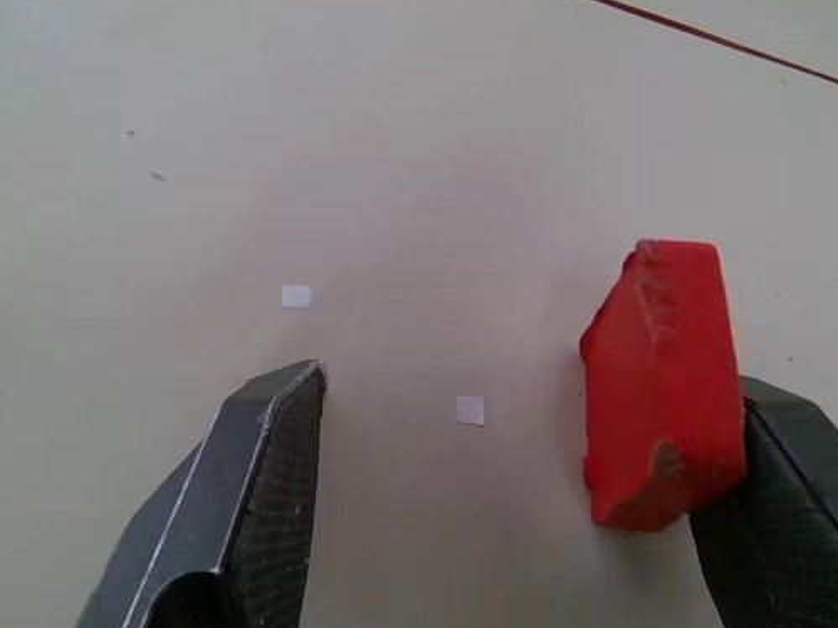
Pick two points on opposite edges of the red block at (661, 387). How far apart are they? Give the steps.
Actual size ≈ 3.8 cm
Opposite edges: (656, 238), (667, 525)
Size in the image = sqrt((667 - 656)^2 + (525 - 238)^2) = 287 px
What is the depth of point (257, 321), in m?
0.112
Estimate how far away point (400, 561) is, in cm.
9.3
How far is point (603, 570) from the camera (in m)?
0.093
